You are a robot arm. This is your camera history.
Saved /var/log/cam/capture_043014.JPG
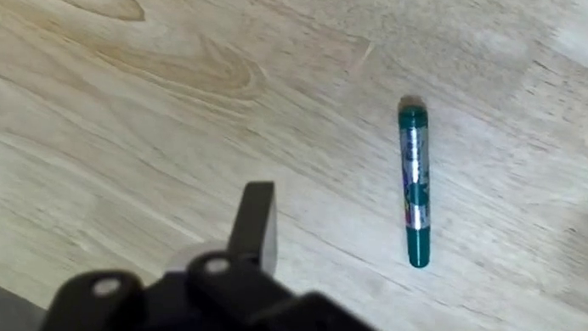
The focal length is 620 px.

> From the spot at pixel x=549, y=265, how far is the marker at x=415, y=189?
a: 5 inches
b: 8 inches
a
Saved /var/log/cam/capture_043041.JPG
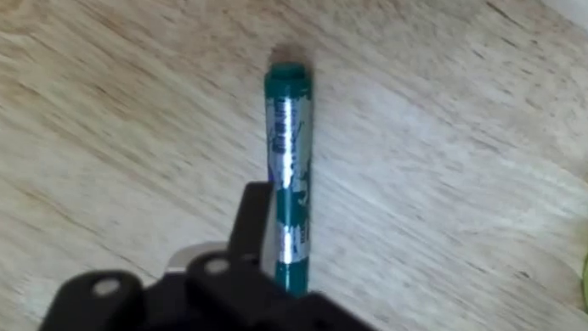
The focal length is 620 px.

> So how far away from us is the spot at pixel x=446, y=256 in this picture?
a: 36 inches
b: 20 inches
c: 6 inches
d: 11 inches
d
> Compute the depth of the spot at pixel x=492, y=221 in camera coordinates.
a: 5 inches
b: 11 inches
b
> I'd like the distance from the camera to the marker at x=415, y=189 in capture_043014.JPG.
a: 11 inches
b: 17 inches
b
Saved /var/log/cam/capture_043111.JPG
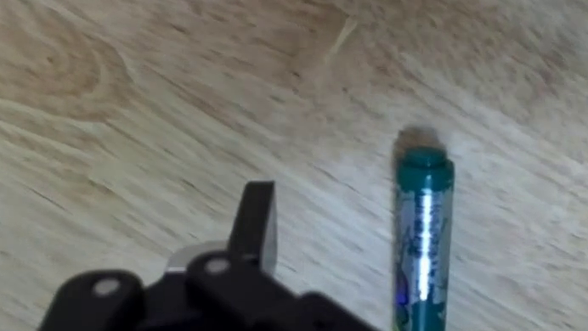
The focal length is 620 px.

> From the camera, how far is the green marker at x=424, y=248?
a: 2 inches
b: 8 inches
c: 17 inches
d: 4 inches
b
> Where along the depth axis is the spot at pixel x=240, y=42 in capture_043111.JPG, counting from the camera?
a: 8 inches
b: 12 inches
a
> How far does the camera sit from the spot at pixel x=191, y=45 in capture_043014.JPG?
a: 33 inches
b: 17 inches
b
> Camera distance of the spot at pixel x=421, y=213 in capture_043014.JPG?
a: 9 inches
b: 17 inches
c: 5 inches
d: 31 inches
b
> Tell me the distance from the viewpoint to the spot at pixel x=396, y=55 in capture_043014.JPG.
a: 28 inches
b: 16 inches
b
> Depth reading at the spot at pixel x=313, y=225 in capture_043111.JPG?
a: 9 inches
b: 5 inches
a
